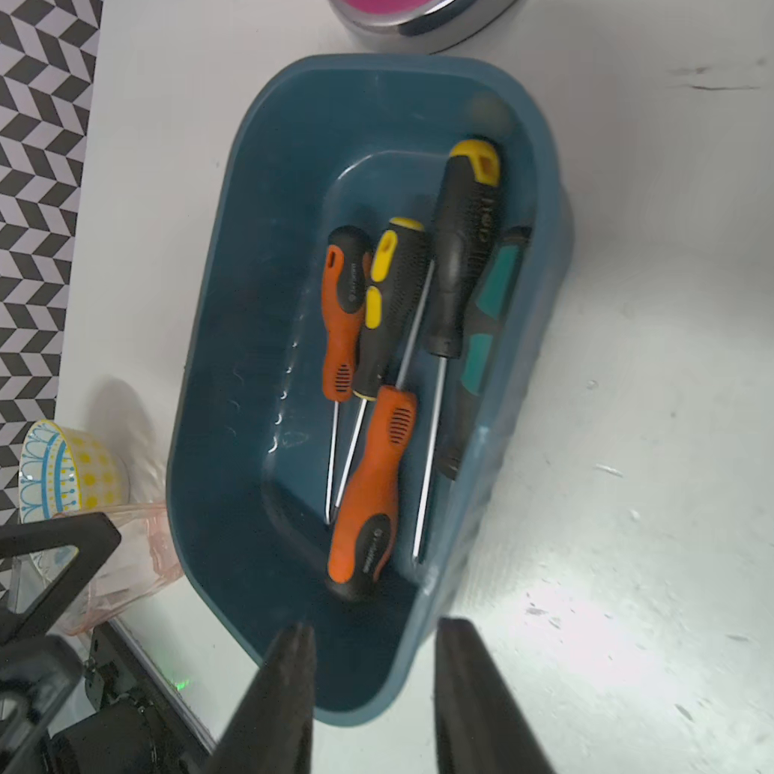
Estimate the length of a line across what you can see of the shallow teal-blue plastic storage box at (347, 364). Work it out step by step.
Real size ≈ 23.7 cm
Opposite edges: (253, 657), (447, 57)
Size in pixels = sqrt((447 - 253)^2 + (657 - 57)^2) = 631 px
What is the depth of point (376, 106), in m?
0.219
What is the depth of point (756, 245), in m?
0.169
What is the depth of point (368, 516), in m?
0.239
